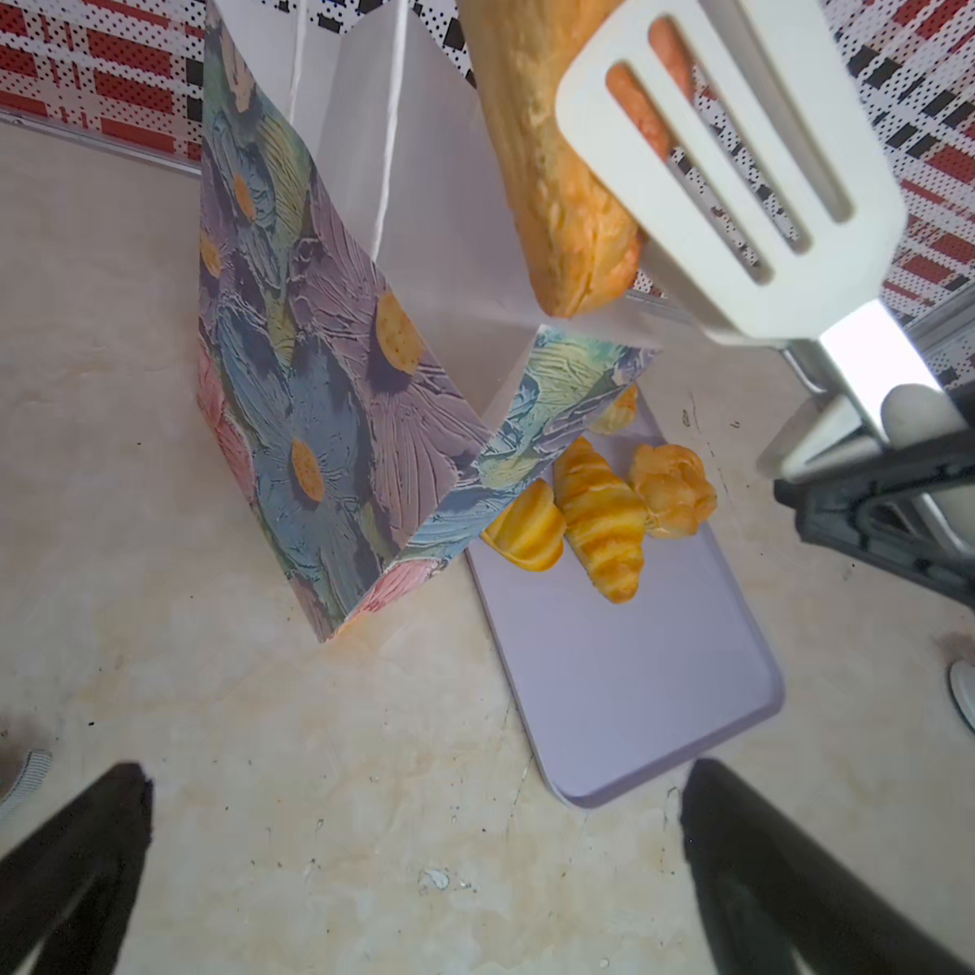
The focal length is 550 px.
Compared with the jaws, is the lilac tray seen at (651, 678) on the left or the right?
Right.

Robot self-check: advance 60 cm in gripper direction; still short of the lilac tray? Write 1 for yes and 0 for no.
0

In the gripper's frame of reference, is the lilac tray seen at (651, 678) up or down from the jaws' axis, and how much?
Down: 25.9 cm.

